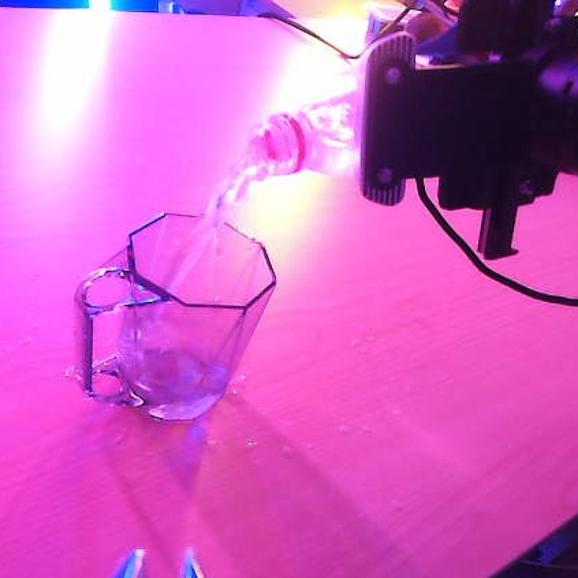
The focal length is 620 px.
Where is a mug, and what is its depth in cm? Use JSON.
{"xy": [172, 308], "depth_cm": 30.6}
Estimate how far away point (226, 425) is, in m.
0.39
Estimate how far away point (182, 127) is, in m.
0.67
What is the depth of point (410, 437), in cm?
41.8
